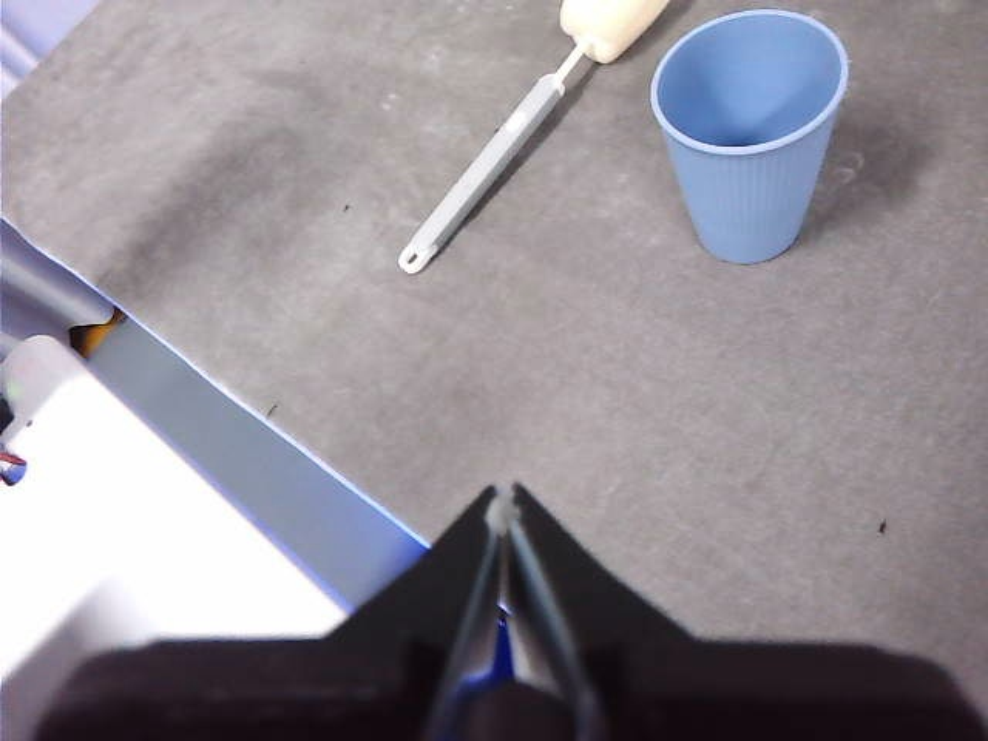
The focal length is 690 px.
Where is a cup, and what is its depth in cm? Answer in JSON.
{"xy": [749, 88], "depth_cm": 35.3}
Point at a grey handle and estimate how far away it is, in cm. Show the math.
Position in the image: (544, 96)
Edges: (405, 269), (558, 77)
Apparent size = √((558 - 405)² + (269 - 77)²) = 246 px
True size ≈ 16.3 cm
Distance = focal length × true size / apparent size = 690 × 16.3 / 246 = 45.7 cm
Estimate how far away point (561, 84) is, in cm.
46.7
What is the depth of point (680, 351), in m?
0.38
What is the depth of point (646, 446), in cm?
36.4
